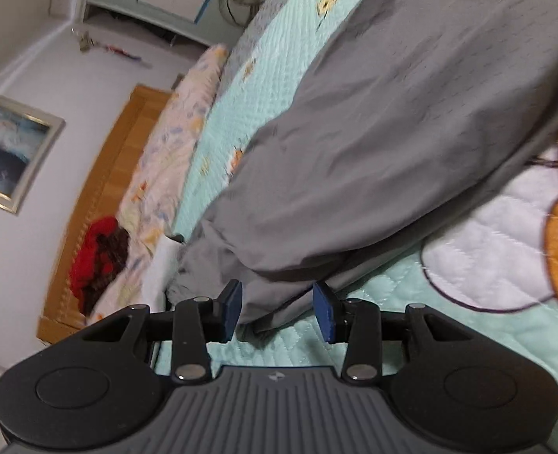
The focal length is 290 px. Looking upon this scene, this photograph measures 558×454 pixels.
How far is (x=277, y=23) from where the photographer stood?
2.125 ft

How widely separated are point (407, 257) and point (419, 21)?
0.183 m

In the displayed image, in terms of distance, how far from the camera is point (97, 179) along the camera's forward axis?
140.1 cm

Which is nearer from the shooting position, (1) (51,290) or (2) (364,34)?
(2) (364,34)

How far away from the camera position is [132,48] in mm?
1995

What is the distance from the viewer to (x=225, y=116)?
787 millimetres

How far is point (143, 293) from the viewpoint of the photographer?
2.251 ft

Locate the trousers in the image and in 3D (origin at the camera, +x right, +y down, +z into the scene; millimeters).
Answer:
[394, 119], at (67, -61, 150)

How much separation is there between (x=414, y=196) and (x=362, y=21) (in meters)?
0.217

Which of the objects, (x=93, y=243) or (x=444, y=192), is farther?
(x=93, y=243)

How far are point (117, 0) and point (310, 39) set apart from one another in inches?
102.88

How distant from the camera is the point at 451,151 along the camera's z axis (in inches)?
4.56

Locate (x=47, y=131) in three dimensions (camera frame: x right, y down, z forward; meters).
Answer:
(-1.536, -0.615, 1.398)

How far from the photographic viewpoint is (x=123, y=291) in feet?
2.792

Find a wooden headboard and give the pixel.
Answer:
[94,205]

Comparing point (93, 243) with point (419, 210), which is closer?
point (419, 210)

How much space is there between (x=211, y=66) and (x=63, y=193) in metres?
1.137

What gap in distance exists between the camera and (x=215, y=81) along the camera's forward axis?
4.503 feet

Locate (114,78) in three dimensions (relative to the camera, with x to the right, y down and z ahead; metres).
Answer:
(-1.301, -1.163, 1.814)
